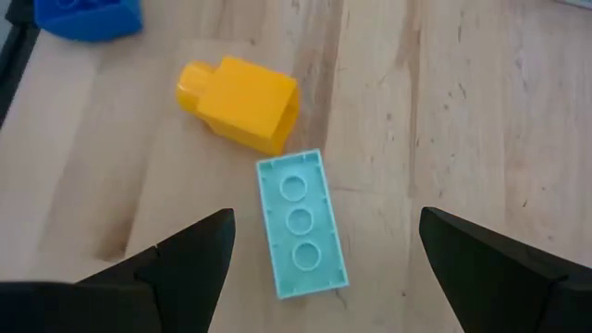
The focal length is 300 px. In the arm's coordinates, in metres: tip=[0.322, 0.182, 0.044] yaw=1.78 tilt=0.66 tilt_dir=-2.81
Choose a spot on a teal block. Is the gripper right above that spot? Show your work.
Teal block: pixel (301, 225)
Where the gripper would land: (326, 225)
Error right in the picture ≈ -0.011 m
Error up in the picture ≈ 0.000 m
Picture right, in the arm's axes = (cos(yaw), sin(yaw)) = (cos(1.78), sin(1.78)) = (-0.208, 0.978)
Picture up, in the arm's axes = (-sin(yaw), cos(yaw)) = (-0.978, -0.208)
Move = error right × picture right + error up × picture up = -0.011 × (-0.208, 0.978) + 0.000 × (-0.978, -0.208) = (0.002, -0.011) m
Goal = tip + move = (0.322, 0.182) + (0.002, -0.011) = (0.324, 0.171) m
Length of the move = √(0.002² + (-0.011)²) = 0.011 m
Lined up (within 0.02 m)? 0.011 < 0.02, so yes
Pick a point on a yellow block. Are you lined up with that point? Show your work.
Yellow block: pixel (242, 104)
Where the gripper would land: (326, 225)
Error right in the picture ≈ -0.036 m
Error up in the picture ≈ 0.049 m
Picture right, in the arm's axes = (cos(yaw), sin(yaw)) = (cos(1.78), sin(1.78)) = (-0.208, 0.978)
Picture up, in the arm's axes = (-sin(yaw), cos(yaw)) = (-0.978, -0.208)
Move = error right × picture right + error up × picture up = -0.036 × (-0.208, 0.978) + 0.049 × (-0.978, -0.208) = (-0.040, -0.045) m
Goal = tip + move = (0.322, 0.182) + (-0.040, -0.045) = (0.282, 0.137) m
Length of the move = √((-0.040)² + (-0.045)²) = 0.060 m
Lined up (within 0.02 m)? 0.060 ≥ 0.02, so no
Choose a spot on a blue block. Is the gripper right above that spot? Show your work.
Blue block: pixel (88, 18)
Where the gripper would land: (326, 225)
Error right in the picture ≈ -0.126 m
Error up in the picture ≈ 0.109 m
Picture right, in the arm's axes = (cos(yaw), sin(yaw)) = (cos(1.78), sin(1.78)) = (-0.208, 0.978)
Picture up, in the arm's axes = (-sin(yaw), cos(yaw)) = (-0.978, -0.208)
Move = error right × picture right + error up × picture up = -0.126 × (-0.208, 0.978) + 0.109 × (-0.978, -0.208) = (-0.080, -0.146) m
Goal = tip + move = (0.322, 0.182) + (-0.080, -0.146) = (0.242, 0.036) m
Length of the move = √((-0.080)² + (-0.146)²) = 0.166 m
Lined up (within 0.02 m)? 0.166 ≥ 0.02, so no
